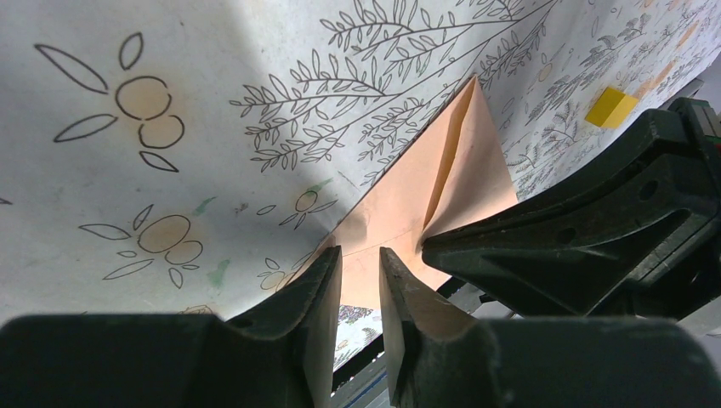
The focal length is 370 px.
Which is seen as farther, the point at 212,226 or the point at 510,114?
the point at 510,114

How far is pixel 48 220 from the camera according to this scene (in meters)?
0.073

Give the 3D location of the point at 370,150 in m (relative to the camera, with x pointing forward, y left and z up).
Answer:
(0.125, -0.003, 0.019)

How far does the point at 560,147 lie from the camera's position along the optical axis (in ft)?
0.858

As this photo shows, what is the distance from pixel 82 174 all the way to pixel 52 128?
0.011m

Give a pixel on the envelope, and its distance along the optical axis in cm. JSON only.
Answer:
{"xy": [409, 204], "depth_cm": 16.5}

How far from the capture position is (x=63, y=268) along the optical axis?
81 mm

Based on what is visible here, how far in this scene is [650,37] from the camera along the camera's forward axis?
238 millimetres

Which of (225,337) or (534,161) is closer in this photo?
(225,337)

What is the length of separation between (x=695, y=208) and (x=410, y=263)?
12.9 cm

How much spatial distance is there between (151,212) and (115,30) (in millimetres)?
41

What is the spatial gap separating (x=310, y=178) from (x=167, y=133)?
0.149ft

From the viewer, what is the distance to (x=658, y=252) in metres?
0.122

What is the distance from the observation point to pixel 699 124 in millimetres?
126

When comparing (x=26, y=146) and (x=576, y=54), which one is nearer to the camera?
(x=26, y=146)

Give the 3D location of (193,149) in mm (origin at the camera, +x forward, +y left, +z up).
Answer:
(83, 39, 13)

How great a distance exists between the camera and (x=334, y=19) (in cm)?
8.5

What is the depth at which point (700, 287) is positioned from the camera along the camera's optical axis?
0.419 ft
